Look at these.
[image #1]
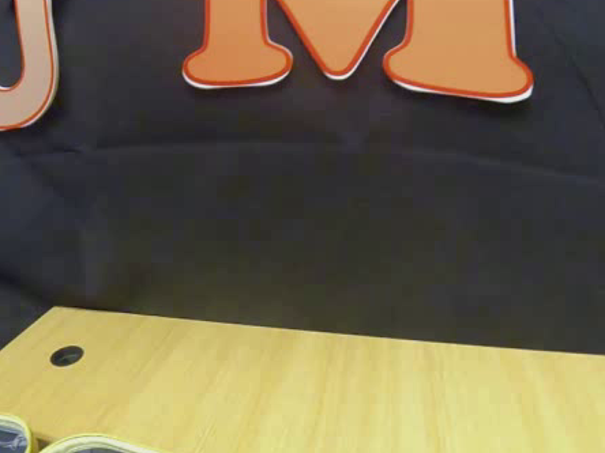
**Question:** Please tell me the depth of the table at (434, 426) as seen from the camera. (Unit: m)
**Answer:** 0.430 meters.

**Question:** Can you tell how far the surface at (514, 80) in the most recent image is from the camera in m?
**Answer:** 0.425 meters.

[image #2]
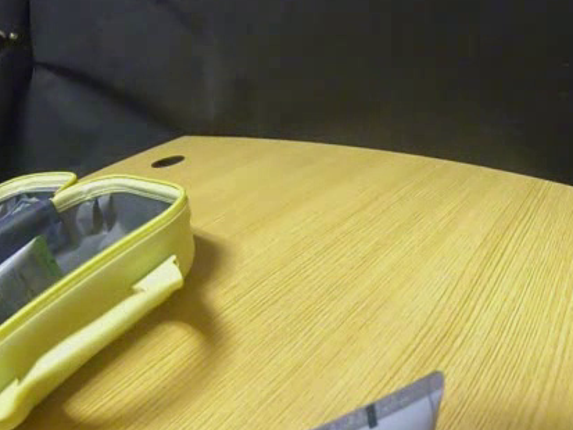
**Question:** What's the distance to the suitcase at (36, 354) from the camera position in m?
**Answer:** 0.224 meters.

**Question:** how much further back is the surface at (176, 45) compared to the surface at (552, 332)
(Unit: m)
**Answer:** 0.428 meters.

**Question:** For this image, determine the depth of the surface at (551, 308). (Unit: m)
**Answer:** 0.275 meters.

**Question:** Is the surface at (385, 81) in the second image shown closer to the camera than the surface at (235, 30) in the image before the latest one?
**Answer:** No.

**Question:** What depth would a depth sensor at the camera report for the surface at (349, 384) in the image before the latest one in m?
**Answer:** 0.496 meters.

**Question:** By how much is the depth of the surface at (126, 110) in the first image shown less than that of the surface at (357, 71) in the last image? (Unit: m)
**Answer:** 0.076 meters.

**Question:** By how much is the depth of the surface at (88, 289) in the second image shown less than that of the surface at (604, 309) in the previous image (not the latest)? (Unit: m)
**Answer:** 0.272 meters.

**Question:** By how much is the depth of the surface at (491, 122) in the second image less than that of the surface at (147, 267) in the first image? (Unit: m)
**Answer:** 0.078 meters.

